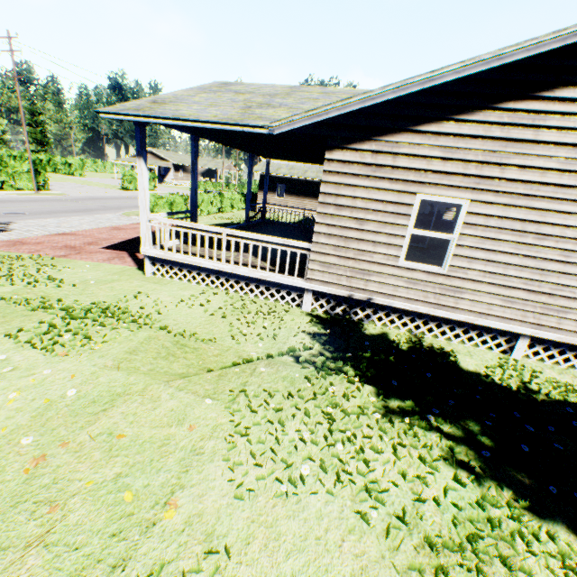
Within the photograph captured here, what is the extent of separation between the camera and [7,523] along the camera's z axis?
218 cm

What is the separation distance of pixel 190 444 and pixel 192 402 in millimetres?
613

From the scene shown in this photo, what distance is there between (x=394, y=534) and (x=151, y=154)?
70802mm

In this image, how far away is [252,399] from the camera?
11.9 feet

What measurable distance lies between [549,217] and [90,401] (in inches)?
327

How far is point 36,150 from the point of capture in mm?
55875

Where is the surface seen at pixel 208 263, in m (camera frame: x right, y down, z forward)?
(-2.21, -0.69, 7.99)

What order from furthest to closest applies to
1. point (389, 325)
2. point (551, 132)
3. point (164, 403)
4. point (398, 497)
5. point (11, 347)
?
point (389, 325)
point (551, 132)
point (11, 347)
point (164, 403)
point (398, 497)

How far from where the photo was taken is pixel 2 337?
4438mm

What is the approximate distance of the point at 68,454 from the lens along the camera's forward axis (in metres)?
2.74

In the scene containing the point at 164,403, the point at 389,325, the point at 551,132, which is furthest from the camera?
the point at 389,325

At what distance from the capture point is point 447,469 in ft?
9.72

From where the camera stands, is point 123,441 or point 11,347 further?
point 11,347

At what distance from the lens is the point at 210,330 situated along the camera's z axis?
6.20 meters

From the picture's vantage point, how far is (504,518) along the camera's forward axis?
256 centimetres

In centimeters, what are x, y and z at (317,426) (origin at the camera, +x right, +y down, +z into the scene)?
(33, 157, 328)

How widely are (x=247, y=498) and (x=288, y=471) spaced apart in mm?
450

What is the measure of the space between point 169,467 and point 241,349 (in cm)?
302

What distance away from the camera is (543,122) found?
5.28 meters

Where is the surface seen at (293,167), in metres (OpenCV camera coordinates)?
(0.55, -13.40, 31.89)

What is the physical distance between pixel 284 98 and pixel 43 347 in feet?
28.1

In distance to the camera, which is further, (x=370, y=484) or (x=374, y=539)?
(x=370, y=484)

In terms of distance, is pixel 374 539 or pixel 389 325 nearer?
pixel 374 539
